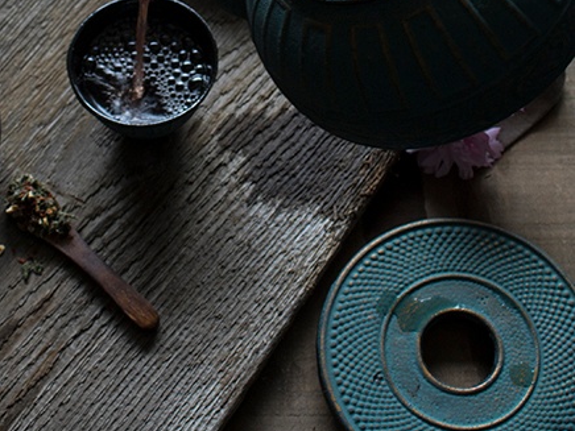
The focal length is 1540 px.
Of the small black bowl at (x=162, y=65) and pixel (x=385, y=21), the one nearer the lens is pixel (x=385, y=21).
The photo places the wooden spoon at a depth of 70 cm.
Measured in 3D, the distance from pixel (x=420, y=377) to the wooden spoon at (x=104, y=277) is 15 cm.
